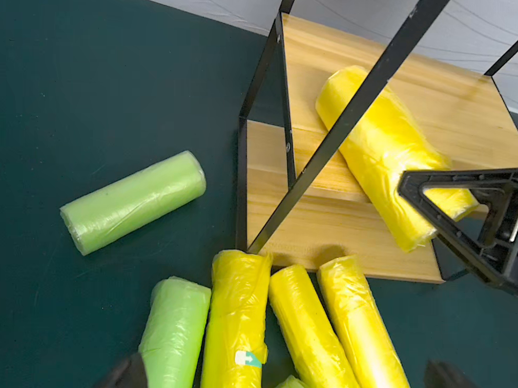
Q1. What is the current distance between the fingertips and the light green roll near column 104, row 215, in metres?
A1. 0.293m

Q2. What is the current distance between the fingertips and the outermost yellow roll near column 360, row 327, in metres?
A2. 0.286m

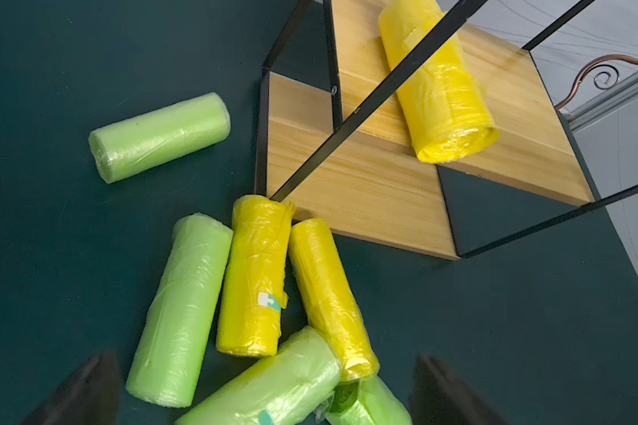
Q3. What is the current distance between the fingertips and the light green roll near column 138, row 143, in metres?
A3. 0.297m

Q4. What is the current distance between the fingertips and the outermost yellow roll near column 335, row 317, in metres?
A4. 0.267m

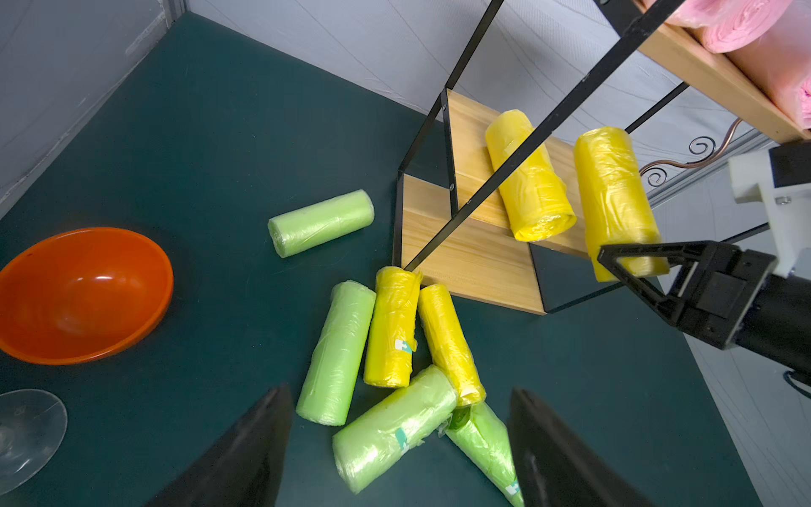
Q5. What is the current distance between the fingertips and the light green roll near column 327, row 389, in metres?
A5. 0.222m

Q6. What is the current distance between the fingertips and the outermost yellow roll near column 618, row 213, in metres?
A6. 0.274m

